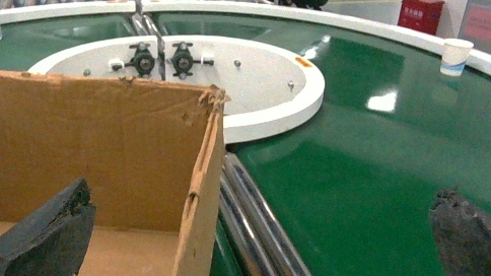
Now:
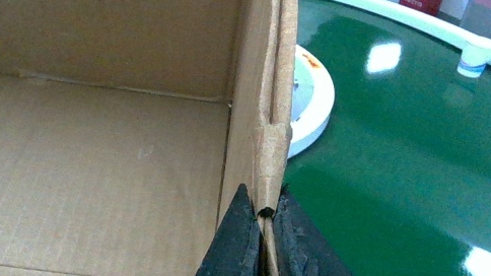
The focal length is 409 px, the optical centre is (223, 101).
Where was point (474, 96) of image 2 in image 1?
[457, 93]
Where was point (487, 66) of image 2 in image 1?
[468, 67]
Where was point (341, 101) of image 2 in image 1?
[333, 95]
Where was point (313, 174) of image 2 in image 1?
[309, 145]
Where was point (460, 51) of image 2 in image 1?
[440, 56]
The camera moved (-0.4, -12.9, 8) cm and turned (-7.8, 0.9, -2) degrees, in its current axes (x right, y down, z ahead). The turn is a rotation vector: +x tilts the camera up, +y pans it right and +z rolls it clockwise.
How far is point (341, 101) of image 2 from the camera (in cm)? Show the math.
Same point in image 1: (333, 95)
Lens distortion: small
Without the rotation = (333, 95) rotated by (7.8, -0.9, 2) degrees = (328, 43)
Parallax in y = 43 − 101 = -58 px
Pixels from centre = 43 − 101 = -58 px
Depth = (focal length × move down − pixels from centre × move ahead) ÷ parallax = (409 × (-12.9) − (-58) × 8) ÷ (-58) = (-5276.1 − (-464)) ÷ (-58) = -4812.1 ÷ (-58) = 83.0 cm
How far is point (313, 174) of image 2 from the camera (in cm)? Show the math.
Same point in image 1: (309, 145)
Lens distortion: small
Without the rotation = (309, 145) rotated by (7.8, -0.9, 2) degrees = (301, 92)
Parallax in y = 92 − 174 = -82 px
Pixels from centre = 92 − 101 = -9 px
Depth = (focal length × move down − pixels from centre × move ahead) ÷ parallax = (409 × (-12.9) − (-9) × 8) ÷ (-82) = (-5276.1 − (-72)) ÷ (-82) = -5204.1 ÷ (-82) = 63.5 cm
